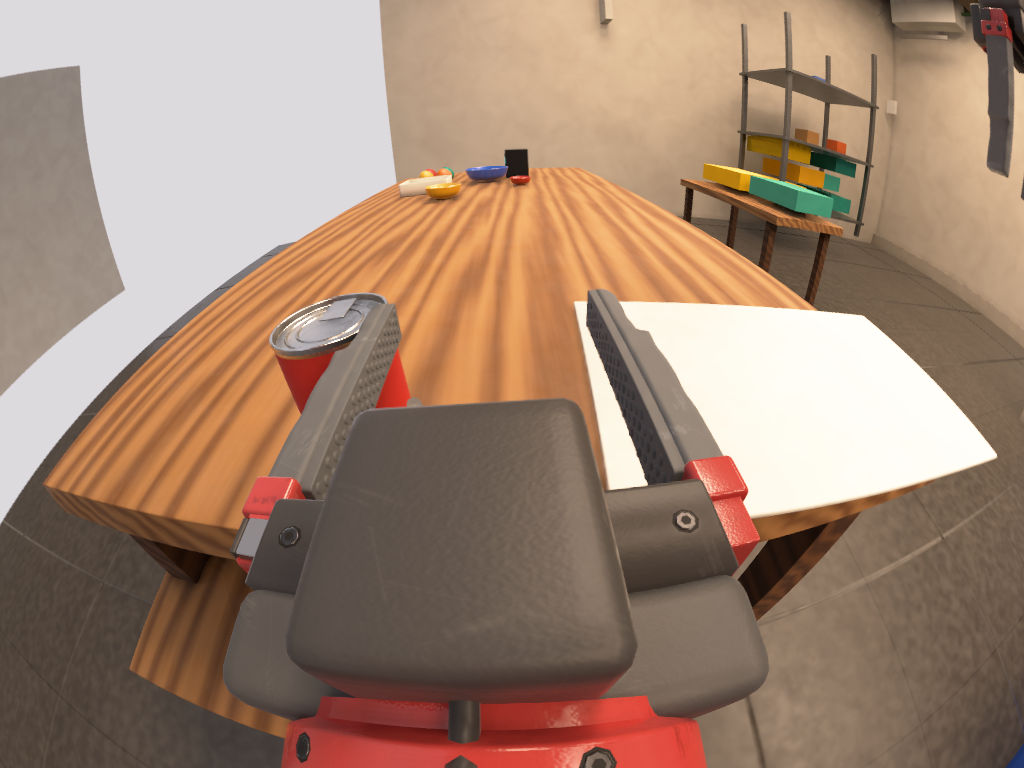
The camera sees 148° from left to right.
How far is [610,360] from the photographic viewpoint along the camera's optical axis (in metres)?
0.130

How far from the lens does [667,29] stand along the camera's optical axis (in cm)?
290.4

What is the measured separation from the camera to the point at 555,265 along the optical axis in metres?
0.566

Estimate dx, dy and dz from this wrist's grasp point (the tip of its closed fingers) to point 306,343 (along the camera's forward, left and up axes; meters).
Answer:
(-0.004, 0.084, -0.012)

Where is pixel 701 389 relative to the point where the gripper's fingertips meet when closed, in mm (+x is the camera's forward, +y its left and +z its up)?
(135, -165, -35)

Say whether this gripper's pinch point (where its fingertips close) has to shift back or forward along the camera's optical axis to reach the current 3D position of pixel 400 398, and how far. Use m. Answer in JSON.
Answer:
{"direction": "forward", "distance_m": 0.027}

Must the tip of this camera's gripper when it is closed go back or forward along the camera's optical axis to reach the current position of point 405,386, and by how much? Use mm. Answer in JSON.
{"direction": "forward", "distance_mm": 34}

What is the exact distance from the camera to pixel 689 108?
11.389ft

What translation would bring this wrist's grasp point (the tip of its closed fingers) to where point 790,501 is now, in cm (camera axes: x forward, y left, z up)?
(3.6, -18.6, -10.5)

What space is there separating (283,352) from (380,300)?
5.8 cm

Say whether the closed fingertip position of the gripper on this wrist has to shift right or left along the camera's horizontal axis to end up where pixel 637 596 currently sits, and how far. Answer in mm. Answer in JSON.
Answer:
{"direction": "right", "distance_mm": 26}

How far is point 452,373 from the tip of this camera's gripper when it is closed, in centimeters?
18.7

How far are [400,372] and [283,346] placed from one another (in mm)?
60

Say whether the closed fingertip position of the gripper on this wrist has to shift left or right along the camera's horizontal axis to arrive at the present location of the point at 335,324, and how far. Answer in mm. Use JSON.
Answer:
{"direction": "left", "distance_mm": 76}

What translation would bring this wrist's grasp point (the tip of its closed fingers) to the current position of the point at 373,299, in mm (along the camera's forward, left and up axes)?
(29, 64, 14)

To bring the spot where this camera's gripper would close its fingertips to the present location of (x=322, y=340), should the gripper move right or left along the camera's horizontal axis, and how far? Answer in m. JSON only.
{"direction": "left", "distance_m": 0.076}

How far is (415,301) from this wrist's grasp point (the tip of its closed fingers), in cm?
34.6

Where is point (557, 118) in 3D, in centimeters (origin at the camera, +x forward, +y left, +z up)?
(362.5, -49.6, 289.4)

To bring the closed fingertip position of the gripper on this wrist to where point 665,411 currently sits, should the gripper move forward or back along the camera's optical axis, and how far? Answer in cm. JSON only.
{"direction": "back", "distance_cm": 7.1}

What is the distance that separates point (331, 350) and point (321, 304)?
59mm
